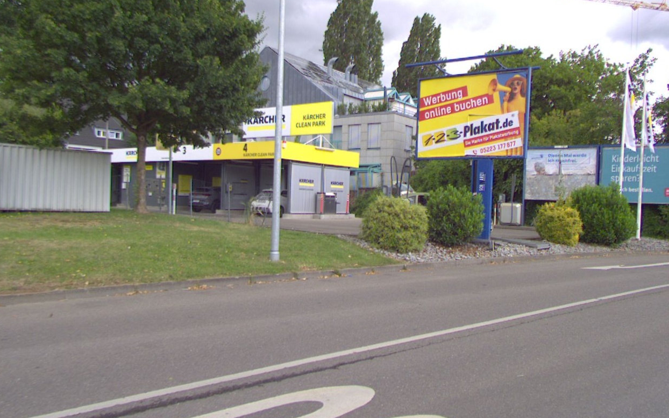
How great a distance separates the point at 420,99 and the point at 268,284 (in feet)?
35.9

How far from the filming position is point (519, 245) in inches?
633

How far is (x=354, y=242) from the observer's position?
13530mm

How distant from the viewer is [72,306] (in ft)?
22.9

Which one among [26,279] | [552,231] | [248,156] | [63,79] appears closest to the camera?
[26,279]

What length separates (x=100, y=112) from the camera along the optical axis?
1553 cm

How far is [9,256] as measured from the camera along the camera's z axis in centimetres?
814

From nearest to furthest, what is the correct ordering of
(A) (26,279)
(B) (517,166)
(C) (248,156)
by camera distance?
(A) (26,279) < (C) (248,156) < (B) (517,166)

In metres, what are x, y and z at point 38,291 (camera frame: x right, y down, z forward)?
(-4.01, 1.08, 7.20)

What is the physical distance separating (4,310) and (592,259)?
15.0m

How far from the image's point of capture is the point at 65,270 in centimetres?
801

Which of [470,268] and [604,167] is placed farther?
[604,167]

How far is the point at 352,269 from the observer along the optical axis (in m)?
10.9

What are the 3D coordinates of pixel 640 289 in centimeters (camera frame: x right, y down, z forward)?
(605, 153, 1057)

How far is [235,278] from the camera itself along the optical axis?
912cm

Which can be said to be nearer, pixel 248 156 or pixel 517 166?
pixel 248 156

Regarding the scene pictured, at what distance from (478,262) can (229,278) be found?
7198mm

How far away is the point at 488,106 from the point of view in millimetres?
16808

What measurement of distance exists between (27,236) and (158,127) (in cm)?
788

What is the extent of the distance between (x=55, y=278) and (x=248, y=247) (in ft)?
13.9

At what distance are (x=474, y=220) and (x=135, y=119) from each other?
31.3 ft

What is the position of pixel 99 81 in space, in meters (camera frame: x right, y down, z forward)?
(-5.85, -3.06, 13.27)

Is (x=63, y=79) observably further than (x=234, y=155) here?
No
